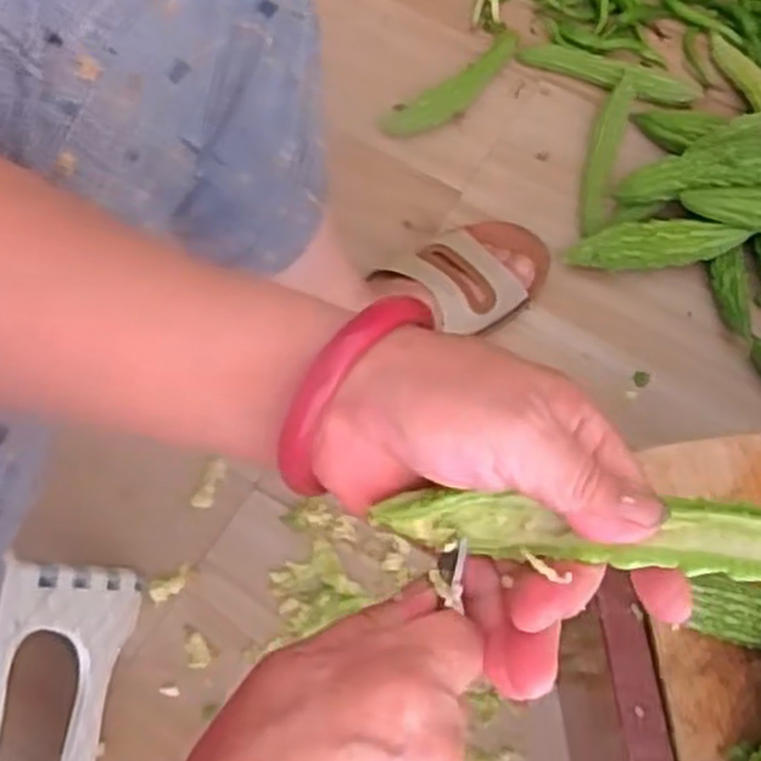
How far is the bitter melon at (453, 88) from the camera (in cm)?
83.0
